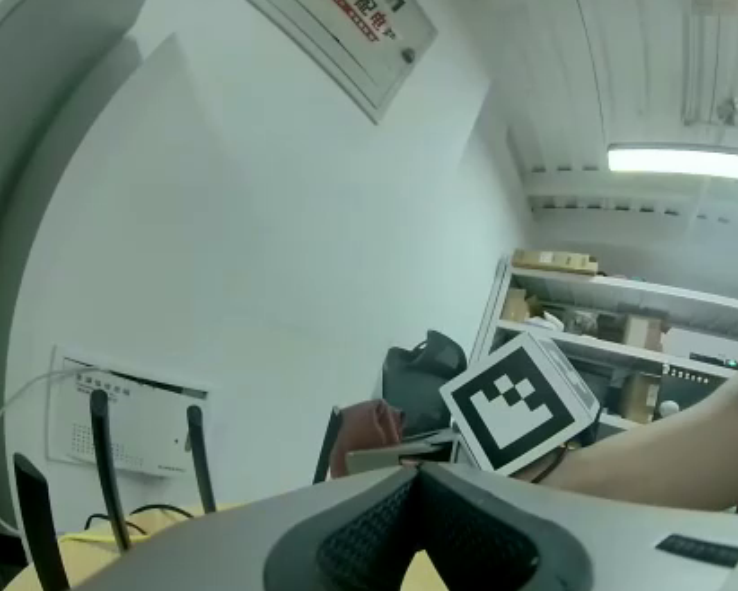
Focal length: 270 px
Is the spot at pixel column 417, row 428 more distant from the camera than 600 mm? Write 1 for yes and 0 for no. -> 1
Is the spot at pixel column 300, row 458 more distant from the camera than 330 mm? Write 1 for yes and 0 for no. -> 1
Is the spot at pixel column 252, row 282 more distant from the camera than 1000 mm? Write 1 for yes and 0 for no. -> 0
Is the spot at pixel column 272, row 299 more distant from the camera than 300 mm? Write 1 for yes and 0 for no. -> 1
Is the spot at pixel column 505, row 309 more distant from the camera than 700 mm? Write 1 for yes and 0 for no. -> 1
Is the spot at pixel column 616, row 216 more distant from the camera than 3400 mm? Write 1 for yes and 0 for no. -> 0
